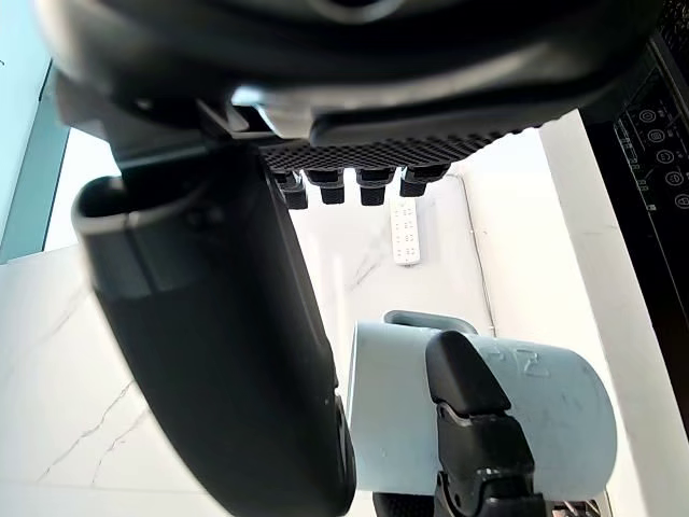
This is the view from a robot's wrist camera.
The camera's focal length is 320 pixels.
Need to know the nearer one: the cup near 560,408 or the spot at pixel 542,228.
cup near 560,408
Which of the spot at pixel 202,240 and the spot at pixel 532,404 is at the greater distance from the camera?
spot at pixel 532,404
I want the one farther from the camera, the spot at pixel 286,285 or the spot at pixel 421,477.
spot at pixel 421,477
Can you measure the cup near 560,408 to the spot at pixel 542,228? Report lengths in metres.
0.300
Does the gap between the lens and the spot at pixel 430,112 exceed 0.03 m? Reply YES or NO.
YES
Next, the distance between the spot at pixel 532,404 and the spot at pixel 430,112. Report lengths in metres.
0.139
